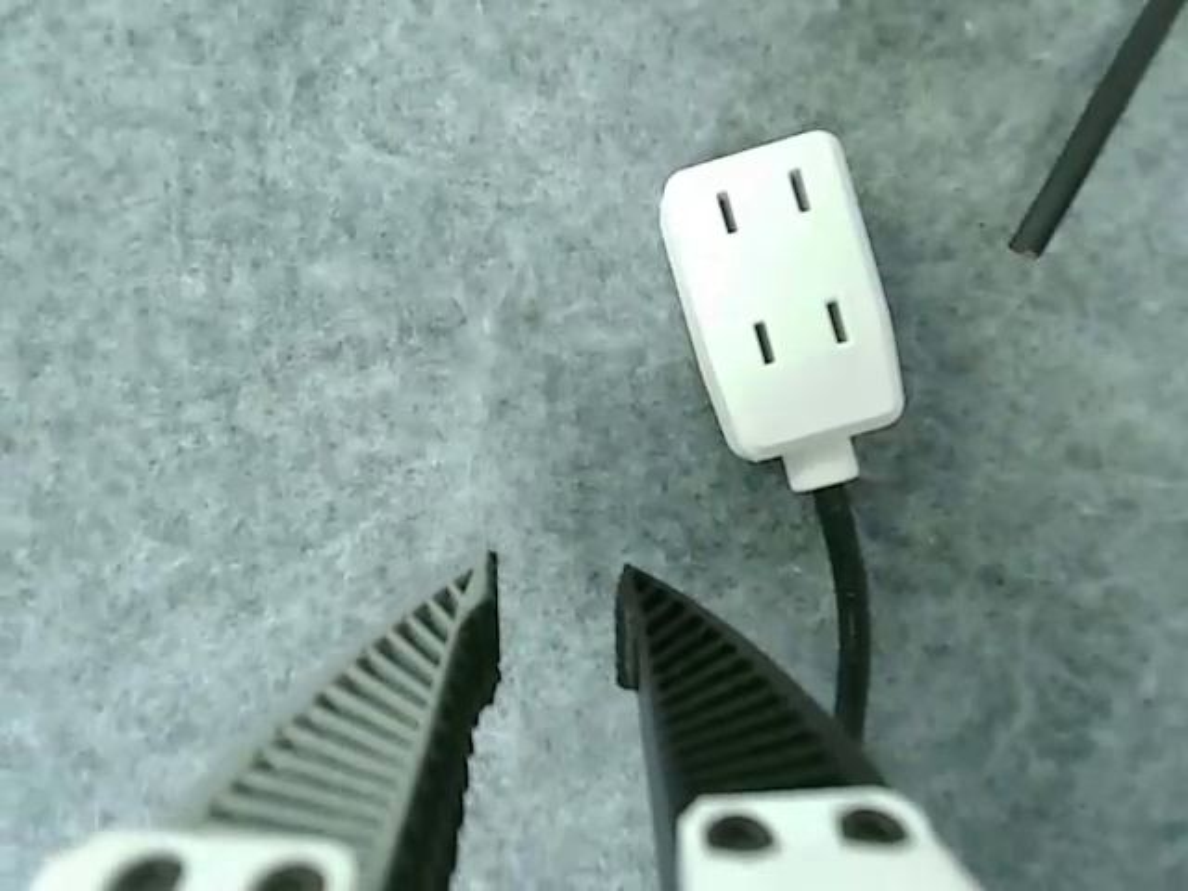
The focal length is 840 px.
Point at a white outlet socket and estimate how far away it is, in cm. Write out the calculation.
Location: (780, 299)
Edge pixels: (741, 153), (823, 442)
Size in the image = √((823 − 741)² + (442 − 153)²) = 300 px
True size ≈ 4.4 cm
Distance from the camera = focal length × true size / size in the image = 840 × 4.4 / 300 = 12.3 cm
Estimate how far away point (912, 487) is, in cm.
13.9
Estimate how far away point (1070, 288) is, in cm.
13.8
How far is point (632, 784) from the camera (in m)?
0.14
